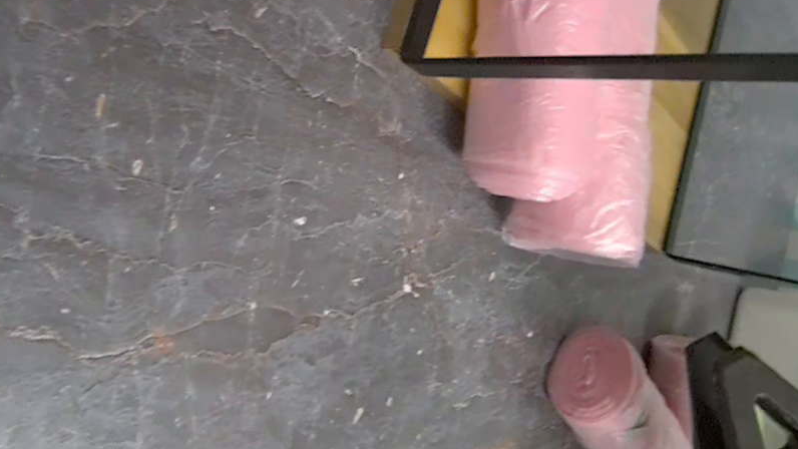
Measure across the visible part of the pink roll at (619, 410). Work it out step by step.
True size ≈ 5.1 cm
Opposite edges: (576, 436), (657, 388)
Size in pixels = √((657 - 576)² + (436 - 388)²) = 94 px
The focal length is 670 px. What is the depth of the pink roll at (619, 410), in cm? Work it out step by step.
Depth = focal length × true size / size in pixels = 670 × 5.1 / 94 = 36.4 cm
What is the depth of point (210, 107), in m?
0.229
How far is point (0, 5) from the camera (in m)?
0.184
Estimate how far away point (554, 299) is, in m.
0.384
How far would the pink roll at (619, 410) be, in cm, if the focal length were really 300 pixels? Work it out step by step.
Depth = focal length × true size / size in pixels = 300 × 5.1 / 94 = 16.3 cm
